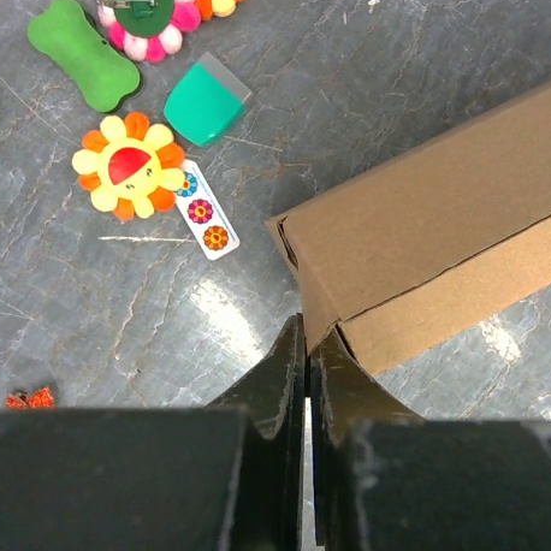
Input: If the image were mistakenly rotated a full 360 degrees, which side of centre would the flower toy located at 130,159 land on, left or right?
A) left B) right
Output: A) left
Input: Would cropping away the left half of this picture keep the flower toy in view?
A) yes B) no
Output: B) no
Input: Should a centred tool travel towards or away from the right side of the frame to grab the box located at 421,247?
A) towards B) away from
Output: A) towards
